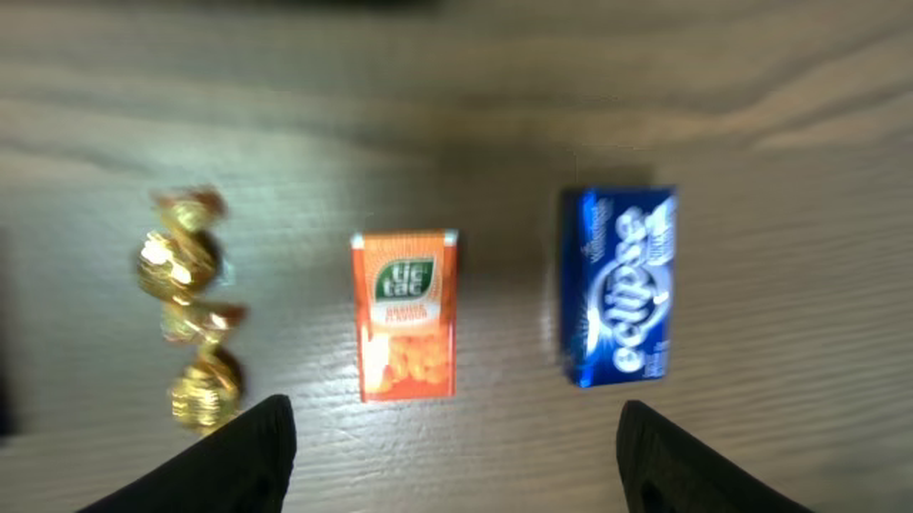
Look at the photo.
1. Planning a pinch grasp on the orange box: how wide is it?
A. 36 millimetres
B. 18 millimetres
A
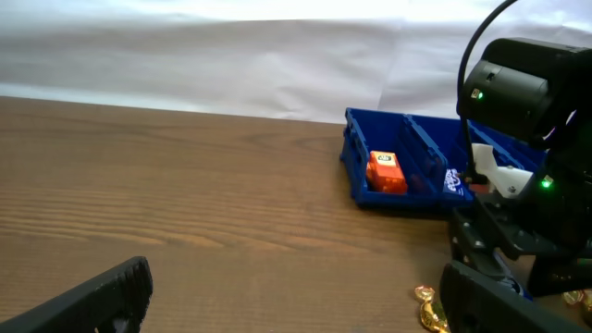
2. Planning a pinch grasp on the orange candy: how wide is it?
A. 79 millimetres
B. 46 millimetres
B
